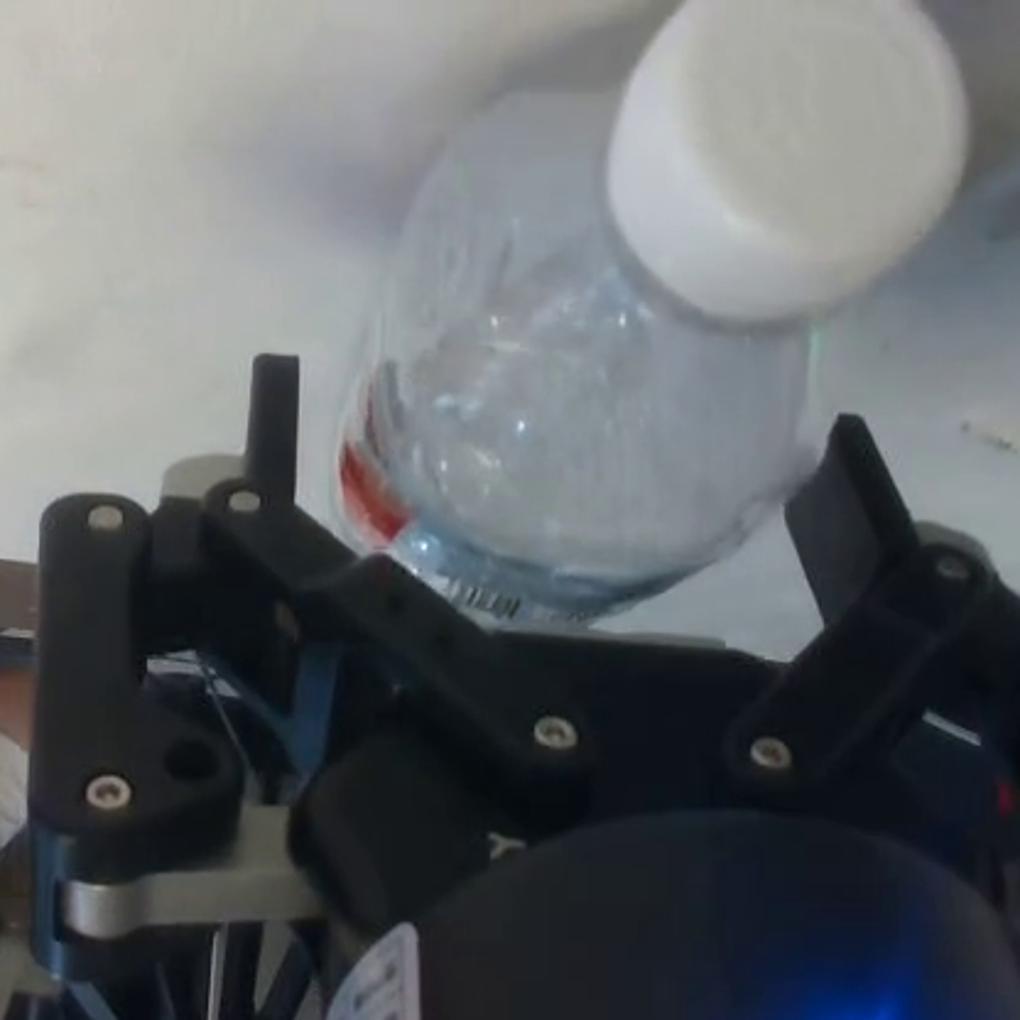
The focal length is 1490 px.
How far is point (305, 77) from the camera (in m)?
0.211
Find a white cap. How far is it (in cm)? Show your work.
Position in the image: (785, 148)
Endpoints: (606, 161), (967, 161)
Span in the image = 967 - 606 = 361 px
True span ≈ 3.5 cm
Distance from the camera = focal length * true span / span in the image = 1490 * 3.5 / 361 = 14.4 cm
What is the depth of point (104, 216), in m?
0.266
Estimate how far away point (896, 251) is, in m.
0.146
